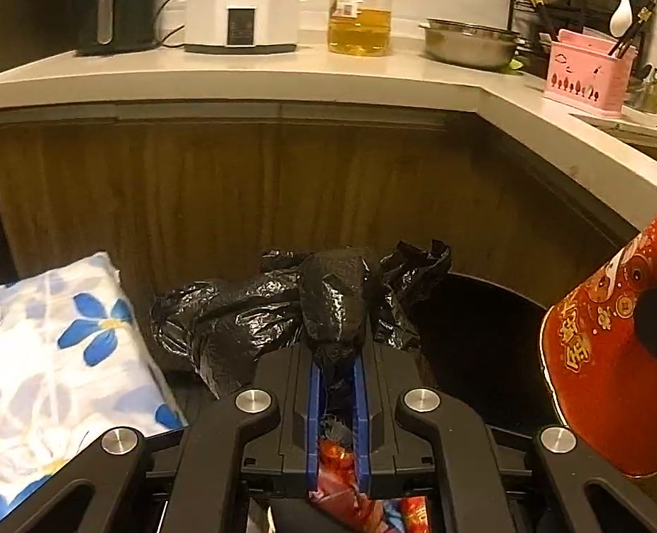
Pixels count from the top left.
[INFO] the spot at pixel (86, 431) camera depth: 0.267 metres
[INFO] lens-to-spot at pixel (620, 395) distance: 0.114 metres
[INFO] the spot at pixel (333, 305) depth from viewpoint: 0.097 metres
